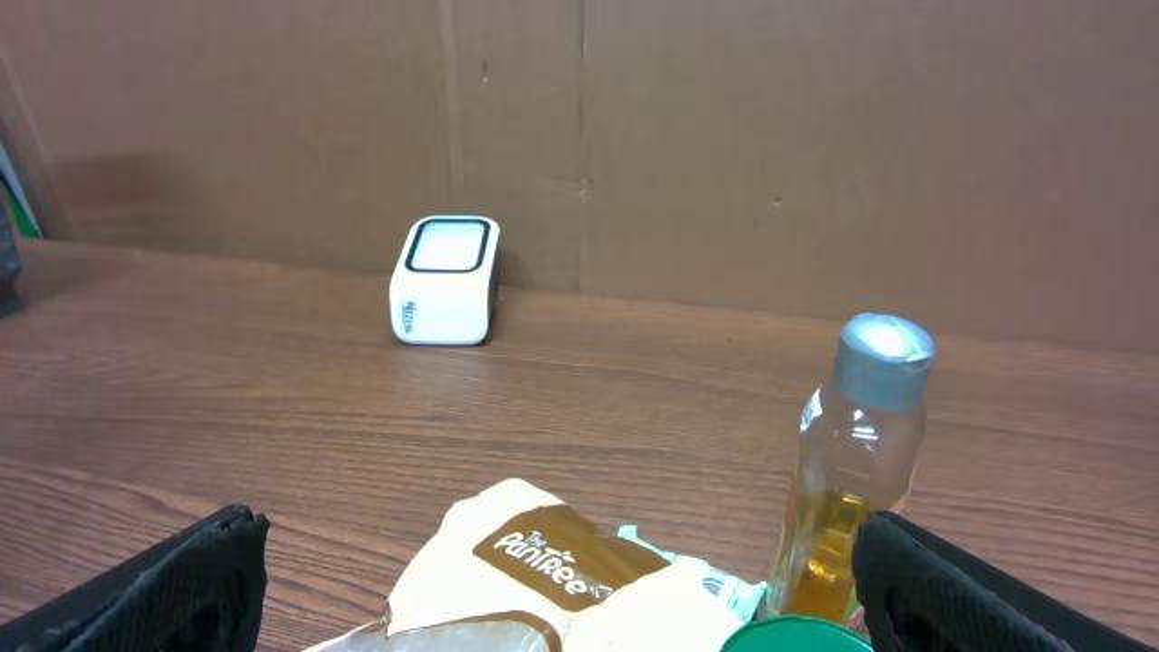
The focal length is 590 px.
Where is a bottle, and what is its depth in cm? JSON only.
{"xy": [862, 419], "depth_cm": 20.9}
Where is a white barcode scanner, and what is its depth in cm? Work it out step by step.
Location: (444, 281)
Endpoints: (392, 278), (497, 281)
Size in the image = sqrt((497 - 392)^2 + (281 - 278)^2) = 105 px
True size ≈ 9.4 cm
Depth = focal length * true size / size in the image = 590 * 9.4 / 105 = 52.8 cm
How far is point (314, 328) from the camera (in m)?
0.575
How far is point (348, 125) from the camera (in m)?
0.653
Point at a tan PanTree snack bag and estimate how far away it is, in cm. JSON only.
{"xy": [520, 582], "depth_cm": 24.1}
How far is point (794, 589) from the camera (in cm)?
24.1
